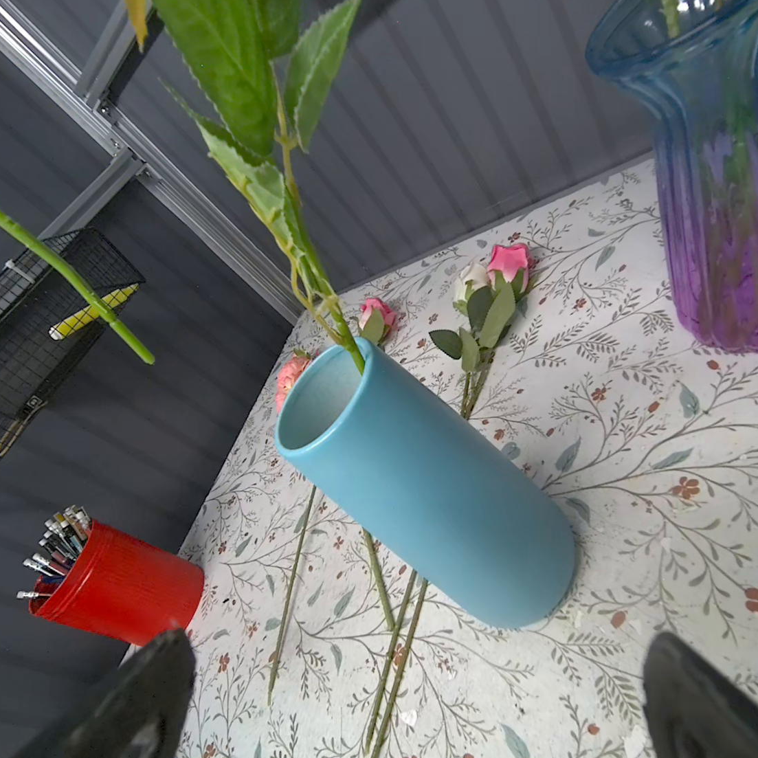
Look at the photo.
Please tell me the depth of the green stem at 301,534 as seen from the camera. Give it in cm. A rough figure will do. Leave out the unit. 55
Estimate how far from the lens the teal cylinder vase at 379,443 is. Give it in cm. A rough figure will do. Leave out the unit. 22
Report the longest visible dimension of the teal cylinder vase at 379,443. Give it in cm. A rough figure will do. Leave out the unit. 22
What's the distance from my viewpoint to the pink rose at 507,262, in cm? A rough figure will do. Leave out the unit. 52
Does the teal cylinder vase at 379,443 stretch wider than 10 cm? no
